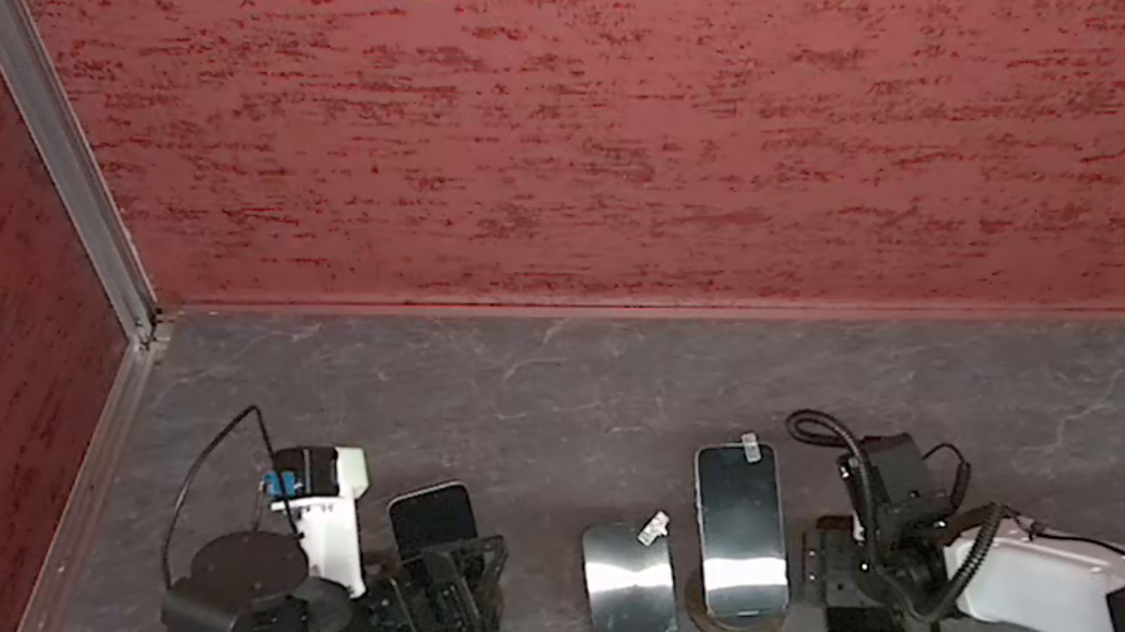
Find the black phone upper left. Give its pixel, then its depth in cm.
(424, 524), 91.2 cm
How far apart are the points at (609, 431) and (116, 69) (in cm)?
58.9
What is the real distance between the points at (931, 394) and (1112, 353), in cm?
21.7
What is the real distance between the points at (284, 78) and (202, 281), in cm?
31.0
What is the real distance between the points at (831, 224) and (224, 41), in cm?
63.1
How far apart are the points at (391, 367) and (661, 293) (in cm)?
31.7
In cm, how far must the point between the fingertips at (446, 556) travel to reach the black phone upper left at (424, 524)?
17.7
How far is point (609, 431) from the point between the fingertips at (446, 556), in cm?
41.2
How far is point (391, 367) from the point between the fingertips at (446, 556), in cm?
49.2
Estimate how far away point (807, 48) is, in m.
1.00
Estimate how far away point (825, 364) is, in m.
1.20
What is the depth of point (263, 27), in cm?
98.9
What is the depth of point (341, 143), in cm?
108.6
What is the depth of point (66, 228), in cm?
113.0
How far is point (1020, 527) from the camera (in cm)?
68.3
